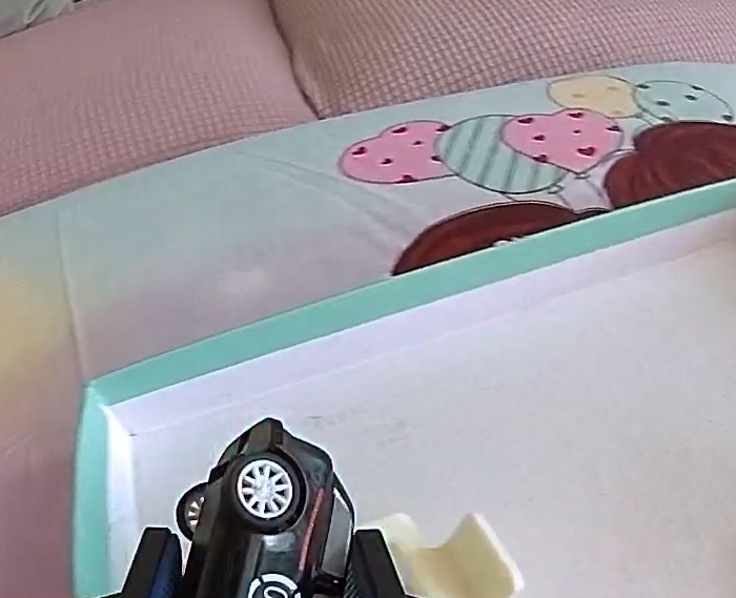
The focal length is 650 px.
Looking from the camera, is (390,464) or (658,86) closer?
(390,464)

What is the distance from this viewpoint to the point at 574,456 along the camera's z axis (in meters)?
0.186

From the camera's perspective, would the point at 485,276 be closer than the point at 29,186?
Yes

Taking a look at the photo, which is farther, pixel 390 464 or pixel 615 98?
pixel 615 98

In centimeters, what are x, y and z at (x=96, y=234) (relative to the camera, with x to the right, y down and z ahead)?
(-13.6, -3.5, 30.8)

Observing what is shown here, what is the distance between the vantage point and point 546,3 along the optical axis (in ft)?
1.494

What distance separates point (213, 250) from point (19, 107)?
32.7cm

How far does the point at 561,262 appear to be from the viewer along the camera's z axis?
220mm

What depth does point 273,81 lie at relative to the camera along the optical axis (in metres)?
0.475

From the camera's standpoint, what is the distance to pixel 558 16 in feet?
1.456

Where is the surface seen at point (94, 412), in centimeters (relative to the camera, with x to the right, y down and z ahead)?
(-8.6, 3.5, 19.0)

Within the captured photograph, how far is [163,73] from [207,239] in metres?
0.258

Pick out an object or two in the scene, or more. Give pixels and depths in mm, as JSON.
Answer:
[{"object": "cream hair clip", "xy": [460, 566], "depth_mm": 142}]

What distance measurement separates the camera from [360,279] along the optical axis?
0.840 ft

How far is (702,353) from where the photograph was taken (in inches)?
8.07

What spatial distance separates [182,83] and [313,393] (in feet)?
1.102

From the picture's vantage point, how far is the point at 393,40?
45.7 cm

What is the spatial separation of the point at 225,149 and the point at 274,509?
0.942 feet
